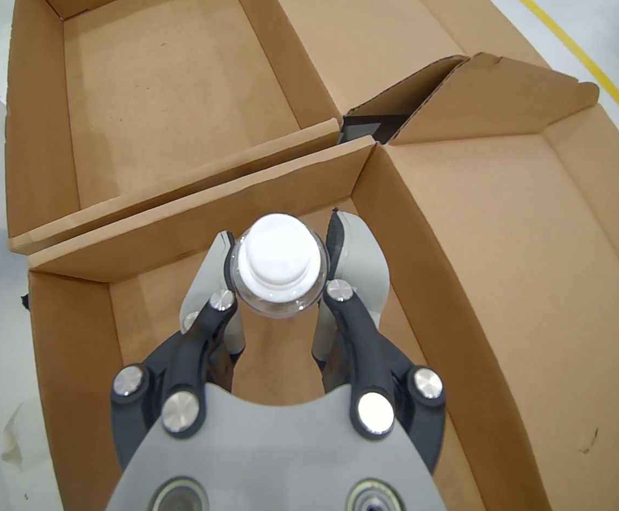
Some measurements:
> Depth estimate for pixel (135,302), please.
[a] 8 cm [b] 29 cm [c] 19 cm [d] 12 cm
c
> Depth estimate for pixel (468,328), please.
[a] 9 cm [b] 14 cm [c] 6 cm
b
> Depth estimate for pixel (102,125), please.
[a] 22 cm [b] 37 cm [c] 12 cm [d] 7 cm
a
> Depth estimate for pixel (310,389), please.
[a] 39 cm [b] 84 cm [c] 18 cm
c
